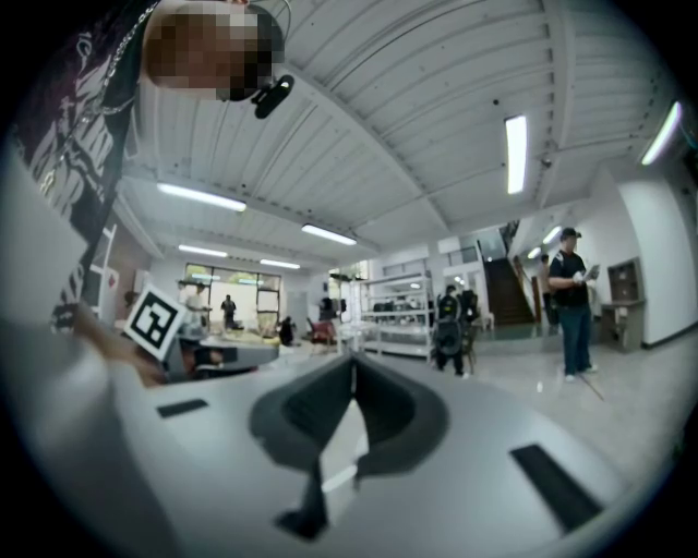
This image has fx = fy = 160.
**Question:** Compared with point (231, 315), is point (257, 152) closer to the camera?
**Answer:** yes

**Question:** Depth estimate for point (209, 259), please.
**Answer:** about 4.50 m

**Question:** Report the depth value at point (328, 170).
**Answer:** about 1.96 m

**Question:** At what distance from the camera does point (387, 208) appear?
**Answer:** about 2.90 m

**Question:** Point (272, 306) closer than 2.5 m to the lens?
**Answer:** no

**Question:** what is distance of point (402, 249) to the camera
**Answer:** about 4.26 m

